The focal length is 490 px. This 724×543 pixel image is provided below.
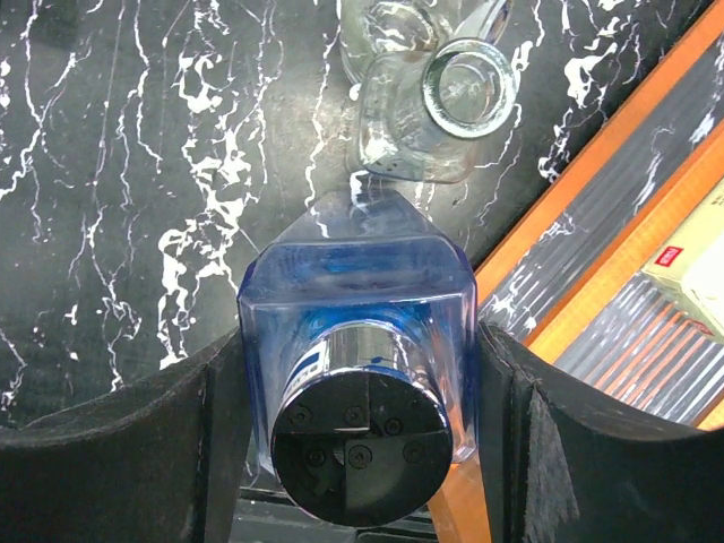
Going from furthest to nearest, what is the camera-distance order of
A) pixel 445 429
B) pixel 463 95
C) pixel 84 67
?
pixel 84 67 > pixel 463 95 > pixel 445 429

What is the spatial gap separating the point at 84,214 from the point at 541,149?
0.370 meters

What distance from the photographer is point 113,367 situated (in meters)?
0.415

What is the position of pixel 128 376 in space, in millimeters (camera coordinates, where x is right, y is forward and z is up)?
(-192, 417, -87)

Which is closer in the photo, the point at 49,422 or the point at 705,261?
the point at 49,422

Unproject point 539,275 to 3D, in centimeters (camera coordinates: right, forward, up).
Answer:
(15.6, 42.2, -0.4)

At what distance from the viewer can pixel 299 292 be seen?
12.7cm

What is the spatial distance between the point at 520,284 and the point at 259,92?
10.51 inches

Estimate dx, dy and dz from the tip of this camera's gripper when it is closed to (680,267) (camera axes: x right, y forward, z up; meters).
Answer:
(0.162, 0.092, 0.021)

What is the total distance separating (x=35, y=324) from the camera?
404 millimetres

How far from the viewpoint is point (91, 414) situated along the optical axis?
8.1cm

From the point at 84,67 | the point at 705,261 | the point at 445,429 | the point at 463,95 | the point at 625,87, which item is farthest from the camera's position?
the point at 625,87

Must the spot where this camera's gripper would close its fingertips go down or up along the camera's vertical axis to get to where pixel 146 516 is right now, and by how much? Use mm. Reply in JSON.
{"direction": "down", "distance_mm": 18}

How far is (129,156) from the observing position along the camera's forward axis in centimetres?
38.5

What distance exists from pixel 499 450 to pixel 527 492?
0.066ft

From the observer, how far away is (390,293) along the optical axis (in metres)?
0.125

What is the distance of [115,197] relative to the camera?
15.35 inches

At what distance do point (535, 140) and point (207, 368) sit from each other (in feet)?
1.220

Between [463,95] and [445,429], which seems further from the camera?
[463,95]

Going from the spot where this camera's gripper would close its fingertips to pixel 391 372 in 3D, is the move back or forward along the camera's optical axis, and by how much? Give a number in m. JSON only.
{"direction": "back", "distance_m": 0.045}

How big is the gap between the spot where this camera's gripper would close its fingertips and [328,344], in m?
0.037

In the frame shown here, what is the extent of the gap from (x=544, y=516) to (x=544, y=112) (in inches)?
15.12

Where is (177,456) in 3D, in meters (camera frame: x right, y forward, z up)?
(-0.032, 0.086, -0.032)

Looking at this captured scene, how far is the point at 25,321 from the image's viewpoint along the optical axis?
403 mm

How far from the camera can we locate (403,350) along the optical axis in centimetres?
11.2

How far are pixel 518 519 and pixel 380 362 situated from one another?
4.2 cm

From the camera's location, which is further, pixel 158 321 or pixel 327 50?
pixel 158 321
